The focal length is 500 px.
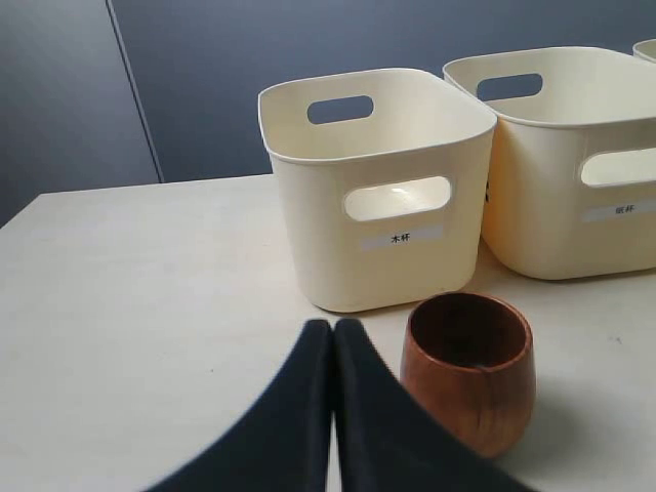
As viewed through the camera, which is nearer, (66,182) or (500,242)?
(500,242)

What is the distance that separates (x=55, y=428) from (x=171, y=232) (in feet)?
0.913

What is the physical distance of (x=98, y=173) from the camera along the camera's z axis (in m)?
1.054

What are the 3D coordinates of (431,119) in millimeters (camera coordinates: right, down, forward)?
(114, -113, 547)

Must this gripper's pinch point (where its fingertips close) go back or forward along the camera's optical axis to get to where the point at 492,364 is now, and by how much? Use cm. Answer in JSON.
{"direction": "forward", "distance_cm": 21.4}

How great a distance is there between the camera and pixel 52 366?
42.2 cm

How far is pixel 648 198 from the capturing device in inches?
16.19

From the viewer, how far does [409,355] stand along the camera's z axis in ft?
0.968

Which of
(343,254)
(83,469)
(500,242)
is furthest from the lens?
(500,242)

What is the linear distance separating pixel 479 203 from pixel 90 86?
84.8 cm

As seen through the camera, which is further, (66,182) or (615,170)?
(66,182)

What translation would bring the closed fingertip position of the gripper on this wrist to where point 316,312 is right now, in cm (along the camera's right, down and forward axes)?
(-1.1, 4.8, 33.1)

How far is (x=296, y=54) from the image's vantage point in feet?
3.166

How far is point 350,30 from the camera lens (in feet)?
3.081

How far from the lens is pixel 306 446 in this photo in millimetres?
69

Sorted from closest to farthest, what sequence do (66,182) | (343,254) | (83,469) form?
(83,469)
(343,254)
(66,182)

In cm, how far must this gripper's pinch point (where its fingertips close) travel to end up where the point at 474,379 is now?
17.1

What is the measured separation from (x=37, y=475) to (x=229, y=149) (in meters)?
0.798

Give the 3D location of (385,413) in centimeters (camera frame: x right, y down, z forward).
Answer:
(0.9, 2.9, 7.7)

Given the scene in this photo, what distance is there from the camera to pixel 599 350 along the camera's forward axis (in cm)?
38.1

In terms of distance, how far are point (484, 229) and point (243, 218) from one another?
28.4 centimetres

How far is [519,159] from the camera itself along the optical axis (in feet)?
1.356

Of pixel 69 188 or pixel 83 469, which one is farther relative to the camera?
pixel 69 188

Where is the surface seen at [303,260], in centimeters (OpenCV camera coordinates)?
(-1.9, 3.2, 42.5)

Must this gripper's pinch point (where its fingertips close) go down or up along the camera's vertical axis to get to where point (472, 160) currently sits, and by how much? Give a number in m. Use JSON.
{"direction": "up", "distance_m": 0.079}

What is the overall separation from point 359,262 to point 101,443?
22.4 centimetres

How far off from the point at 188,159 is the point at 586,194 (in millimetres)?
841
